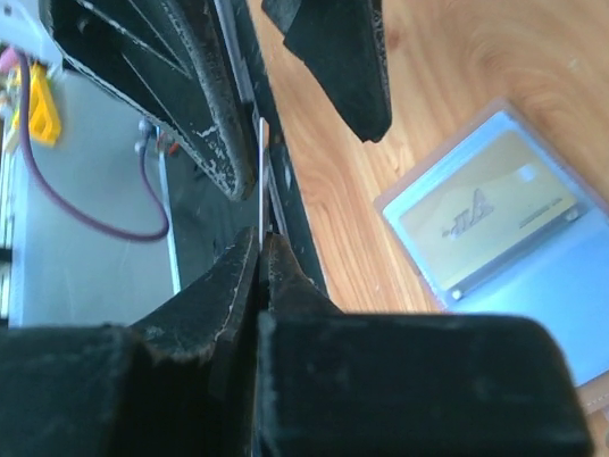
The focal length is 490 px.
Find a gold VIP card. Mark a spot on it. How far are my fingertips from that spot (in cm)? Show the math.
Where the fingertips would meet: at (262, 240), depth ≈ 14.9 cm
Gold VIP card: at (502, 198), depth ≈ 26.6 cm
Ahead = object depth − fingertip depth = 26.6 − 14.9 = 11.7 cm
Right of the fingertips ≈ 12.7 cm
Down from the fingertips ≈ -0.9 cm
Total distance = √(ahead² + right² + down²) = √(11.7² + 12.7² + (-0.9)²) = 17.3 cm
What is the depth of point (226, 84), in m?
0.127
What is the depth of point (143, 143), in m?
0.552
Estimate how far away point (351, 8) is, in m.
0.160
